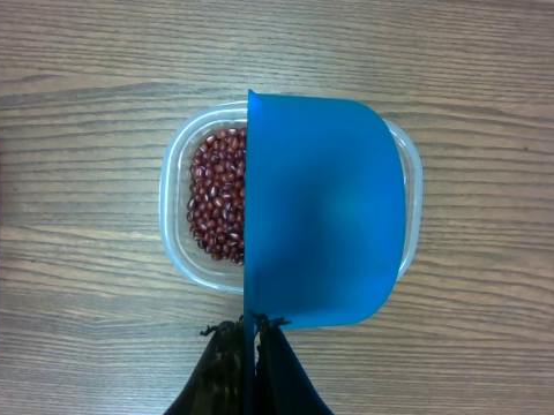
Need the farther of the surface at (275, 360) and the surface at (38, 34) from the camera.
The surface at (38, 34).
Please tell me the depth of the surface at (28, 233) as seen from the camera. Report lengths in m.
0.290 m.
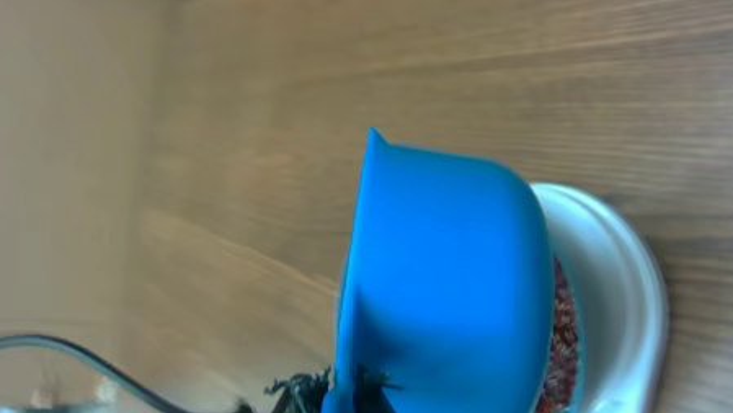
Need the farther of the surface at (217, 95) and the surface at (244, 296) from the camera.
The surface at (217, 95).
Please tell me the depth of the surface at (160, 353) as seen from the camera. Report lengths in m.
0.804 m.
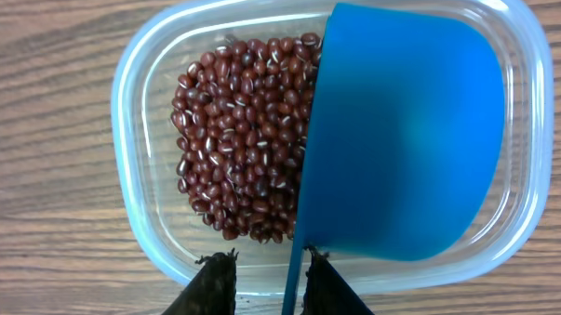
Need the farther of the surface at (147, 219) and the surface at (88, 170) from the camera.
The surface at (88, 170).
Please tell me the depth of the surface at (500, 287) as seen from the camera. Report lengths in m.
0.196 m.
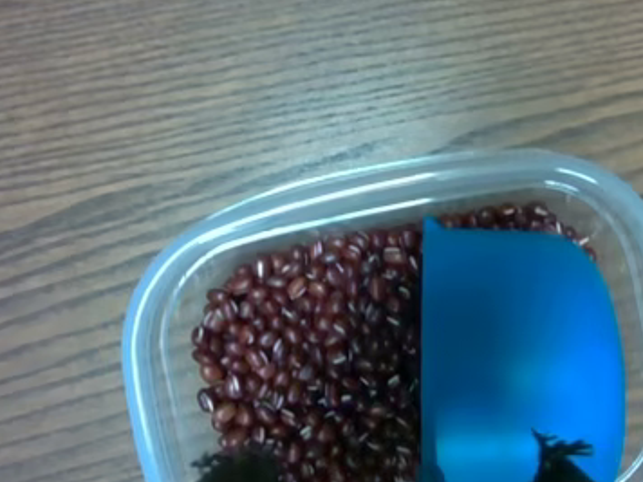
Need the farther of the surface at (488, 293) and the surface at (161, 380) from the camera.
The surface at (161, 380).
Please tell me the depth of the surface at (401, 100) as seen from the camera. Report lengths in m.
0.238 m.
